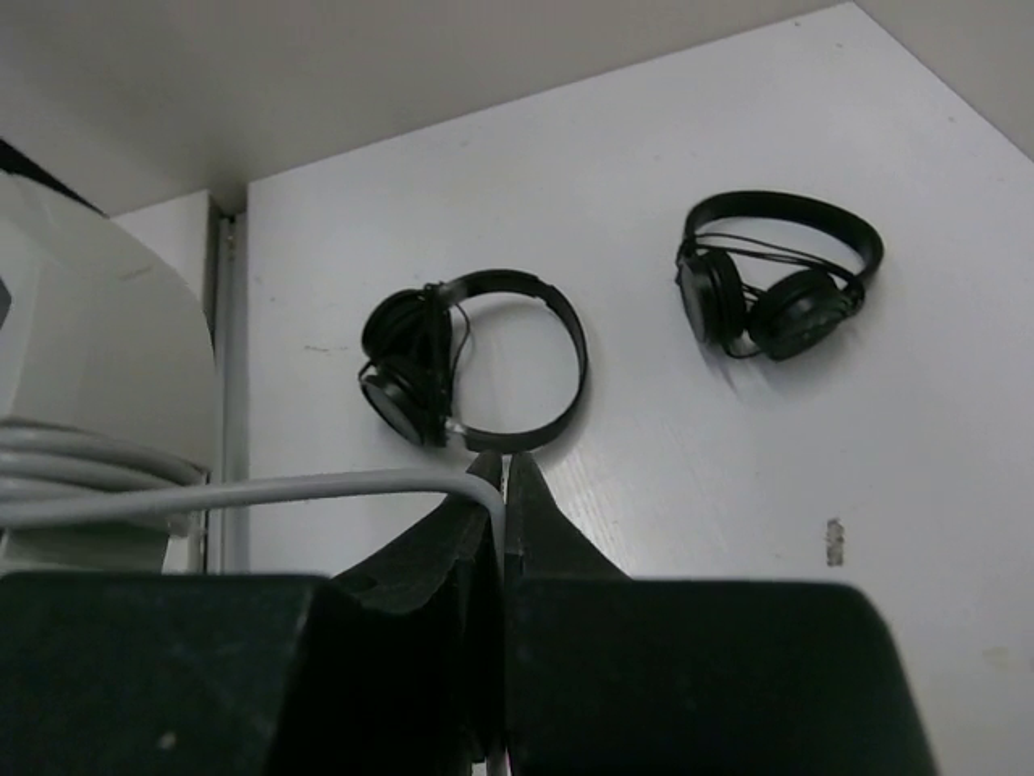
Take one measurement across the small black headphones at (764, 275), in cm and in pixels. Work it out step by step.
Actual size ≈ 13.5 cm
Opposite edges: (677, 254), (864, 301)
Size in pixels = sqrt((864 - 677)^2 + (301 - 254)^2) = 193 px
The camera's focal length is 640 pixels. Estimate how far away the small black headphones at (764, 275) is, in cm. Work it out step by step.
Distance = focal length * actual size / size in pixels = 640 * 13.5 / 193 = 44.8 cm
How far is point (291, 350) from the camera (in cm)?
55.4
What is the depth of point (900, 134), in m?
0.575
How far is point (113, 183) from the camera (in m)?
0.656
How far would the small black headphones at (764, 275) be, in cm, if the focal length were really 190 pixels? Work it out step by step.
Distance = focal length * actual size / size in pixels = 190 * 13.5 / 193 = 13.3 cm
